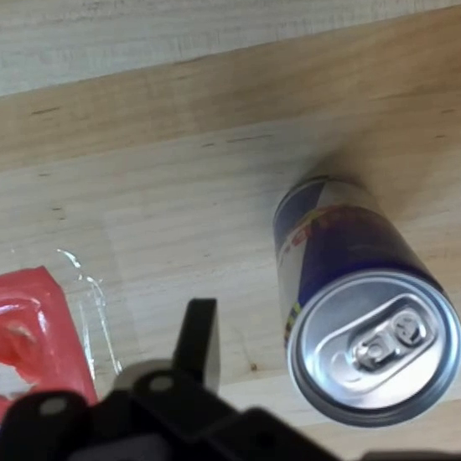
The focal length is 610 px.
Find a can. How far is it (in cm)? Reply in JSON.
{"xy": [341, 246], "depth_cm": 19.0}
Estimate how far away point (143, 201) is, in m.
0.284
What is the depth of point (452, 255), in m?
0.295
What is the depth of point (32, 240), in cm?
28.9
